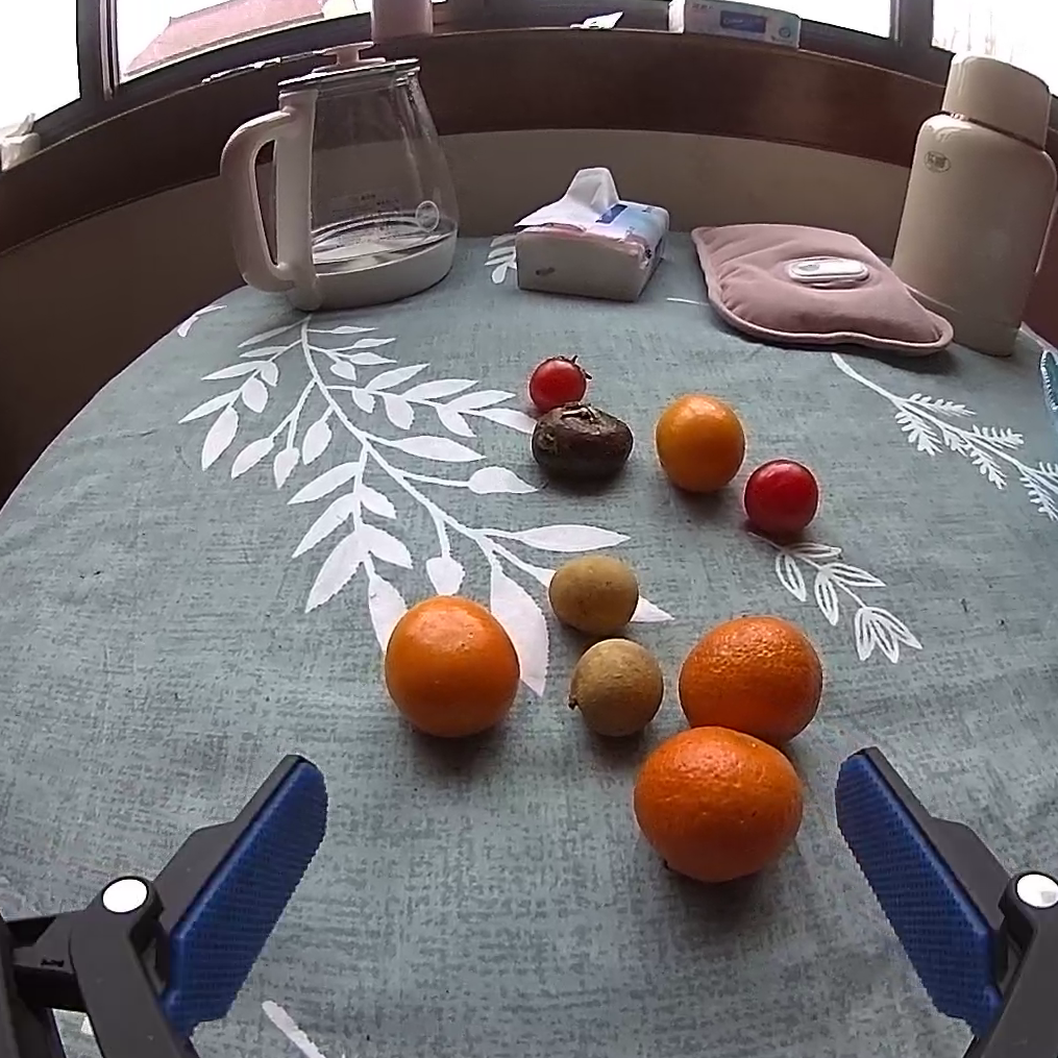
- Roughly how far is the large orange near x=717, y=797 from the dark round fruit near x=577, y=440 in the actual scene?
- 16.9 centimeters.
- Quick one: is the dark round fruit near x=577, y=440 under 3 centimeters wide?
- No.
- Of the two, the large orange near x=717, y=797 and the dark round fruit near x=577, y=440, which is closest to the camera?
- The large orange.
